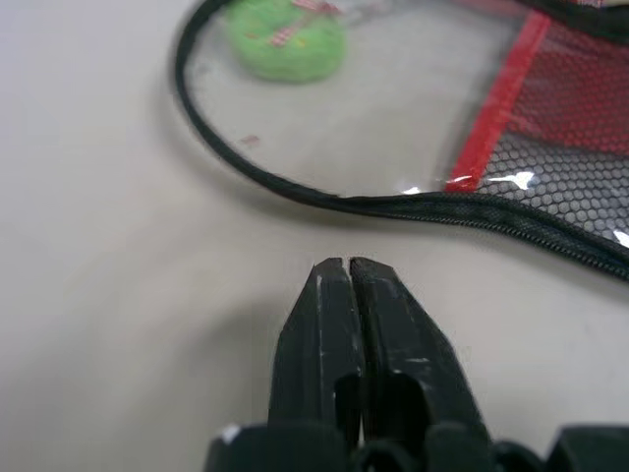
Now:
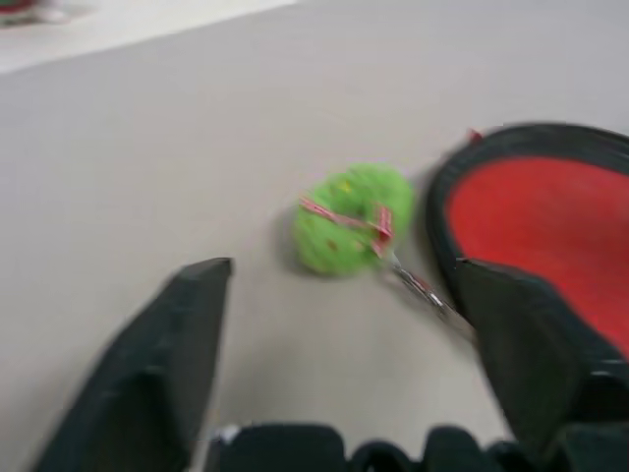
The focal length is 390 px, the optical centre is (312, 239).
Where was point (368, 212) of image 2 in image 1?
moved
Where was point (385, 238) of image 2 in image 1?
moved
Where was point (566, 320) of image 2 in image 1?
on the gripper
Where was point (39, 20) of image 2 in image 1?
out of view
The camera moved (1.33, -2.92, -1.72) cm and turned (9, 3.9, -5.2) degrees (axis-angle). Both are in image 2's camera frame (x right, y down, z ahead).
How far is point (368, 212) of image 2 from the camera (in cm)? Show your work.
In image 1: it moved, so can't triangulate
Estimated depth ~ 19.3 cm
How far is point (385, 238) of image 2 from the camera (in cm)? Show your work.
In image 1: it moved, so can't triangulate
Estimated depth ~ 18.6 cm
